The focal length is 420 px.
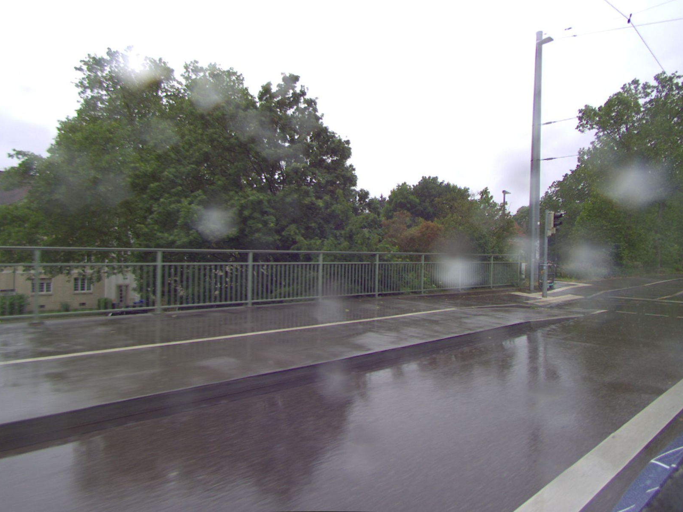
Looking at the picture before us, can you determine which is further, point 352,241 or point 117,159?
point 117,159

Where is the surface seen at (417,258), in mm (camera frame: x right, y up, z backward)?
(2767, -104, -15645)

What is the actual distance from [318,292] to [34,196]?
63.3 ft

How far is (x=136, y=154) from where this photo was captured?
25979mm

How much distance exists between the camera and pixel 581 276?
937 inches

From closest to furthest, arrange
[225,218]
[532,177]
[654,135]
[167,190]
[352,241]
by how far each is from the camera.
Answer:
[352,241], [225,218], [167,190], [532,177], [654,135]

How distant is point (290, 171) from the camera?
15698mm

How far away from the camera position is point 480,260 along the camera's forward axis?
16.1 meters

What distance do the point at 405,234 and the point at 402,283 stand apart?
2.45 metres

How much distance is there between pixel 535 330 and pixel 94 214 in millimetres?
29423

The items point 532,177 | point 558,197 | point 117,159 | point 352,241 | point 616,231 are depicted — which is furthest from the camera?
point 558,197

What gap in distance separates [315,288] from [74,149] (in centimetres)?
2063

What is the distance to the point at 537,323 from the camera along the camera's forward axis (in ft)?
31.3

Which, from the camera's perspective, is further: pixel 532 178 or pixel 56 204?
pixel 56 204

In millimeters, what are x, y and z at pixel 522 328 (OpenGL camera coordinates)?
(3780, -1467, -9060)

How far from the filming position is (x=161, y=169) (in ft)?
57.9

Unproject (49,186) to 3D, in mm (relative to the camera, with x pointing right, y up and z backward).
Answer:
(-16487, 3782, -23228)

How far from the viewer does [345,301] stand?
11.6 meters

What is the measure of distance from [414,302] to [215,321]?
5.28m

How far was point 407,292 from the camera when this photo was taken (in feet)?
44.5

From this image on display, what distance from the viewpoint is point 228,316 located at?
8.49m

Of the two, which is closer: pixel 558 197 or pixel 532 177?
pixel 532 177

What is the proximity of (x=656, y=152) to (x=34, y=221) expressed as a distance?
3846cm
